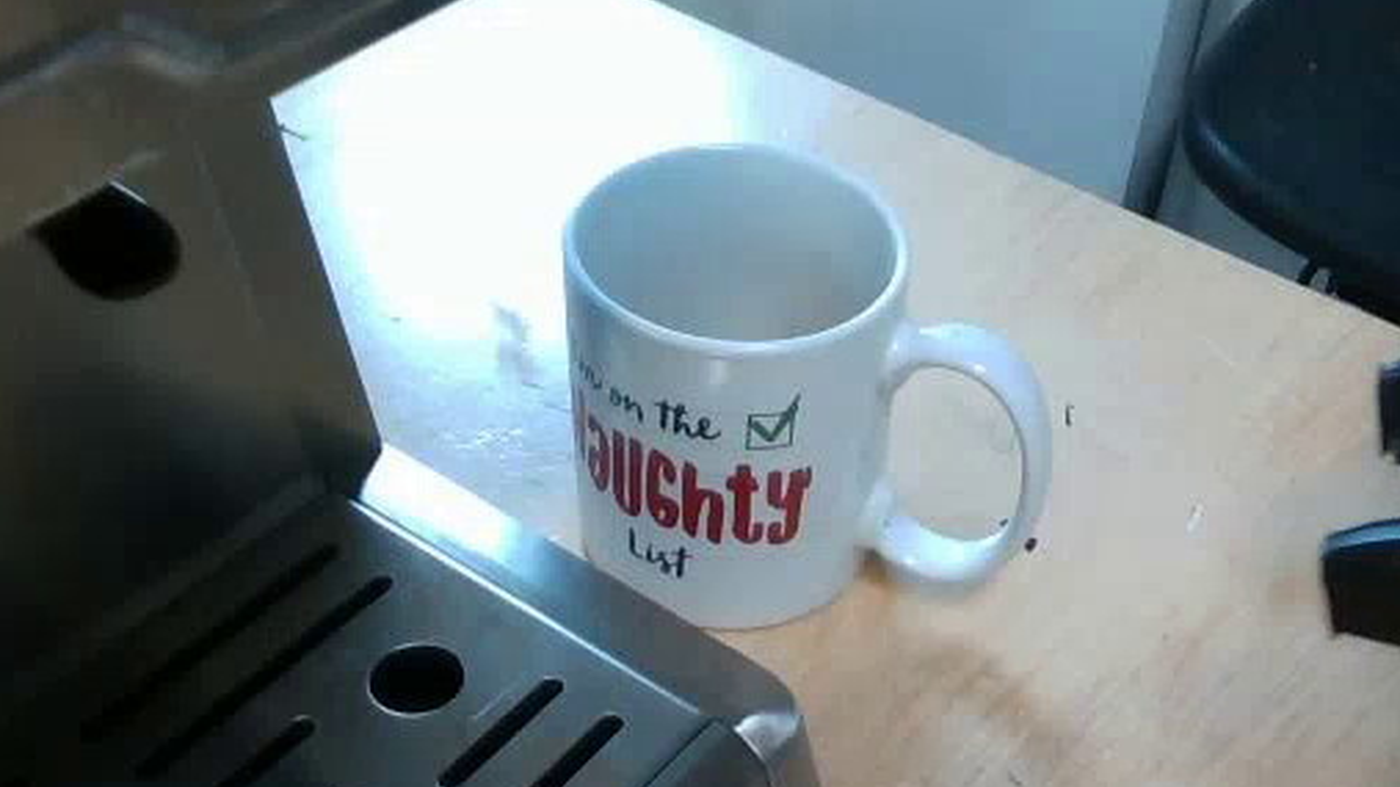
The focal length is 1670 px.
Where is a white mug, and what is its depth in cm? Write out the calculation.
Position in the image: (735, 385)
Opposite edges: (573, 398), (1027, 366)
Apparent span = √((1027 − 573)² + (398 − 366)²) = 455 px
True span ≈ 10.8 cm
Depth = focal length × true span ÷ apparent span = 1670 × 10.8 ÷ 455 = 39.6 cm
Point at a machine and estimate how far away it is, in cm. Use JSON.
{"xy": [114, 495], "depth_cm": 32.8}
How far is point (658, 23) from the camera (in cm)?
63.7
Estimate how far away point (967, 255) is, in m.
0.56
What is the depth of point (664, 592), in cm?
43.0
